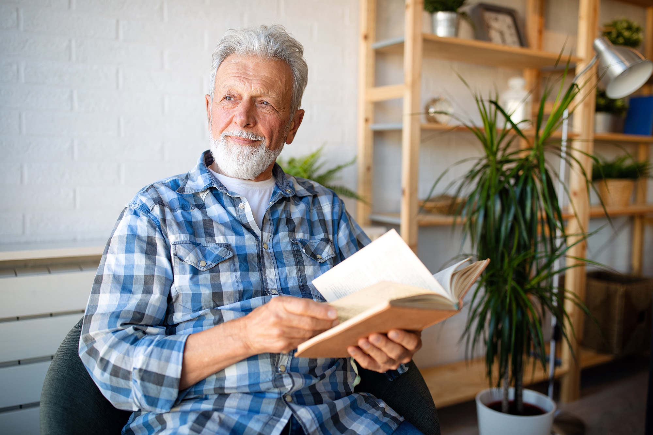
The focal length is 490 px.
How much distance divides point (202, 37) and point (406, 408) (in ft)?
5.45

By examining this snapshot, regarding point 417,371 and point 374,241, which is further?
point 417,371

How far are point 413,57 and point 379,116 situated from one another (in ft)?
1.53

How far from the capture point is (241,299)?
1.17 meters

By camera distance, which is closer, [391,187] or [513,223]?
[513,223]

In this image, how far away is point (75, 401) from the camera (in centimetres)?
100

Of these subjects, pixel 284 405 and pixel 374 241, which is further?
pixel 284 405

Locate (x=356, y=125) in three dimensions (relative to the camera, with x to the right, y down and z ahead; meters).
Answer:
(0.15, -0.47, 2.48)

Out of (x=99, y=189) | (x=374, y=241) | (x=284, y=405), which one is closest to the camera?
(x=374, y=241)

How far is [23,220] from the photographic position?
5.93ft

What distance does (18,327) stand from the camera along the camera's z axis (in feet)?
5.18

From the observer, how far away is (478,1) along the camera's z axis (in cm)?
268

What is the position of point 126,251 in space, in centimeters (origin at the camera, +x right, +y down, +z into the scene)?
(-44, 7, 108)

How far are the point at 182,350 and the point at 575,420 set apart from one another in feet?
6.95

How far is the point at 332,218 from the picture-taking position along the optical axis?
1451 mm

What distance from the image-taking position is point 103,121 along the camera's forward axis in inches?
74.9

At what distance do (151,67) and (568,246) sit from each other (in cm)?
174

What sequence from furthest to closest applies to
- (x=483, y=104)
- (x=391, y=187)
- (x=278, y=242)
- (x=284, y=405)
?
(x=391, y=187) → (x=483, y=104) → (x=278, y=242) → (x=284, y=405)

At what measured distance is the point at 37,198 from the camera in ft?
5.98

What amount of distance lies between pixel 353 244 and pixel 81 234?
1120mm

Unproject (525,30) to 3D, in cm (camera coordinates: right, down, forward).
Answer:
(119, -112, 291)

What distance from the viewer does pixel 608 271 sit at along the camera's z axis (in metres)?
3.29

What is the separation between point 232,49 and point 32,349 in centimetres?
117
